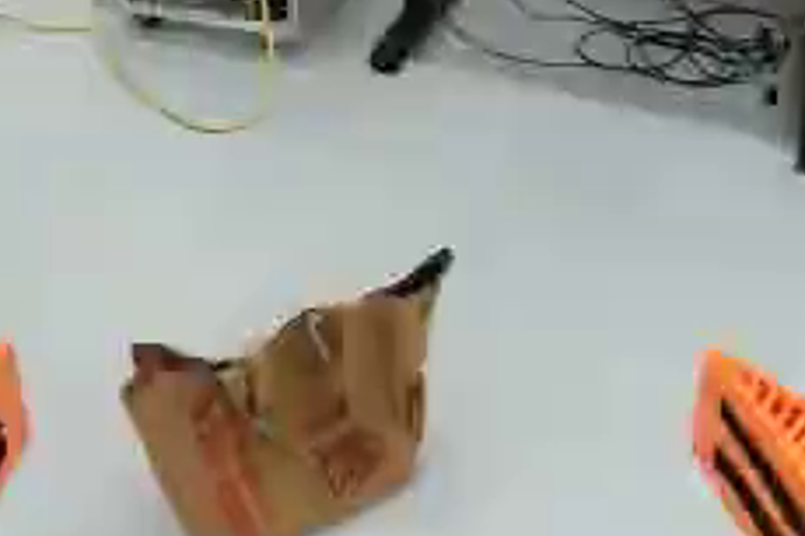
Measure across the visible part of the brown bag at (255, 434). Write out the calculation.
Actual size ≈ 32.2 cm
Edges: (150, 468), (424, 381)
Size in the image = √((424 − 150)² + (468 − 381)²) = 287 px
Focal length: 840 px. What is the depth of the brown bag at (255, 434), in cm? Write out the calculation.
Depth = focal length × actual size / size in the image = 840 × 32.2 / 287 = 94.2 cm
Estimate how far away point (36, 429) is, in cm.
111.4
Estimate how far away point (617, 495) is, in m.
1.05
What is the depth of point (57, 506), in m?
1.03
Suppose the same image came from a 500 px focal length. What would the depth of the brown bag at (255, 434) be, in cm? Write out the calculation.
Depth = focal length × actual size / size in the image = 500 × 32.2 / 287 = 56.1 cm
